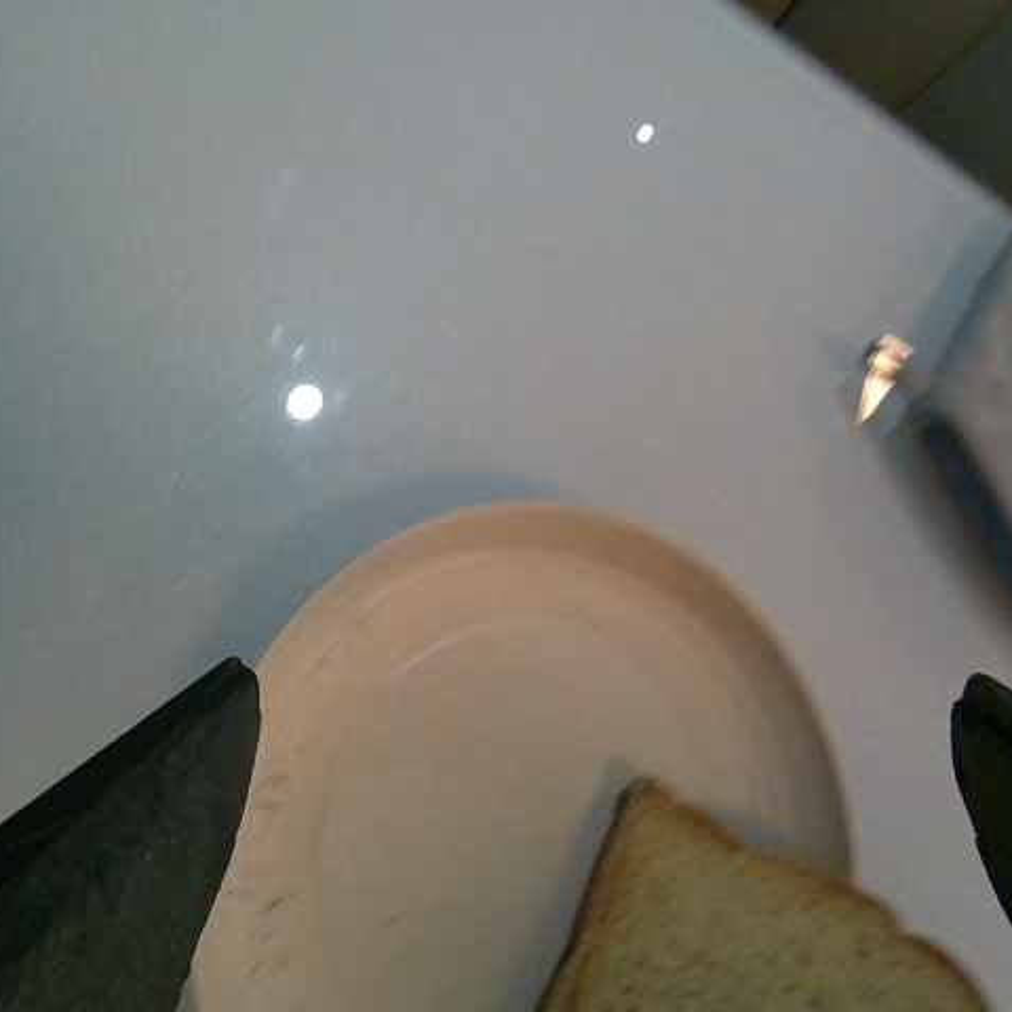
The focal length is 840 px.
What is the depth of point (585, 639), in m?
0.315
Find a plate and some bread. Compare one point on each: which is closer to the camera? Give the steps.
Plate: pixel (485, 719), depth ≈ 28.8 cm
Bread: pixel (736, 937), depth ≈ 25.6 cm
Compare the depths: 25.6 < 28.8
Closer to the camera: bread
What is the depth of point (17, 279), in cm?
28.6
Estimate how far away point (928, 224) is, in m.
0.504
